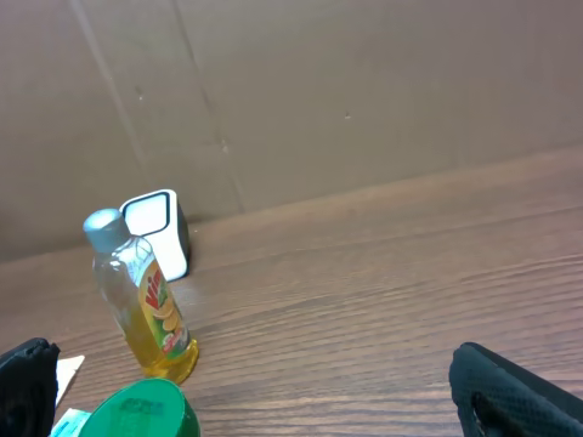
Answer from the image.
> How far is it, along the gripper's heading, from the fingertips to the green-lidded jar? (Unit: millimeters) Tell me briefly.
Roughly 88 mm ahead of the tips.
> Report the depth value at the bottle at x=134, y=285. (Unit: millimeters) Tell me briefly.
Approximately 315 mm.
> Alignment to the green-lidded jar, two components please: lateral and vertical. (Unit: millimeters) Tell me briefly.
68 mm to the left and 126 mm down, roughly.
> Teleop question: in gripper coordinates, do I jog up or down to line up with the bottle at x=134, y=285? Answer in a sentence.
In gripper coordinates, pointing straight at the bottle at x=134, y=285 requires the gripper to move down.
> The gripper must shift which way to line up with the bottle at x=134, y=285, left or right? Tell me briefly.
From what I can see, left.
